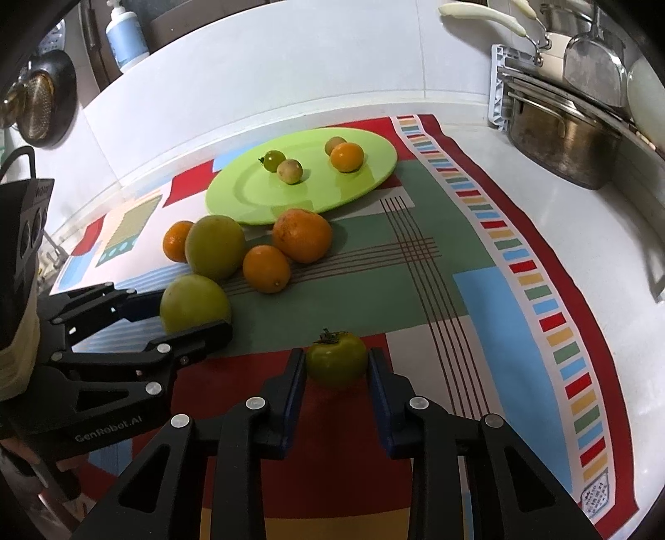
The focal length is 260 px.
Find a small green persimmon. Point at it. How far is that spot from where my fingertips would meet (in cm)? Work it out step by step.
Where the fingertips would meet: pixel (338, 355), depth ≈ 12.9 cm
Small green persimmon: pixel (336, 358), depth ≈ 10.6 cm
Ahead = object depth - fingertip depth = 10.6 - 12.9 = -2.3 cm
Right of the fingertips ≈ -0.1 cm
Down from the fingertips ≈ -0.5 cm
Distance = √(ahead² + right² + down²) = √((-2.3)² + (-0.1)² + (-0.5)²) = 2.4 cm
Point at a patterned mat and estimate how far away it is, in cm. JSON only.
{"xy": [477, 258], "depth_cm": 16.9}
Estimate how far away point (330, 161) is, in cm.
25.3
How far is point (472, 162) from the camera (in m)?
0.255
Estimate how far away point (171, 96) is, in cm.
25.9
